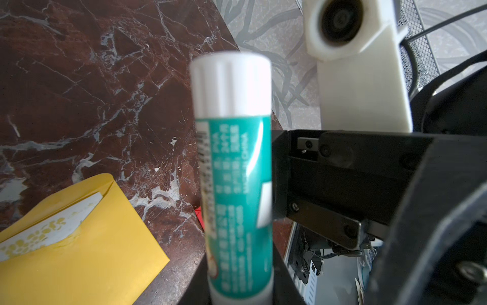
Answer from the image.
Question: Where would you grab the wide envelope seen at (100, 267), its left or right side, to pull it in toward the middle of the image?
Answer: Right

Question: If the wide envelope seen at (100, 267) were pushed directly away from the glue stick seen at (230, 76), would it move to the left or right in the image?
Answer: Left

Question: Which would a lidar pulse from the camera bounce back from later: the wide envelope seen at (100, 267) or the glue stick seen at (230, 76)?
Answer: The wide envelope

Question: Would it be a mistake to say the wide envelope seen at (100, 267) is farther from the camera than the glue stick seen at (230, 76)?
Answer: No

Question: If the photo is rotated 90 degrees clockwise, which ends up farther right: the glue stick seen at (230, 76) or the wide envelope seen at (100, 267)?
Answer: The glue stick

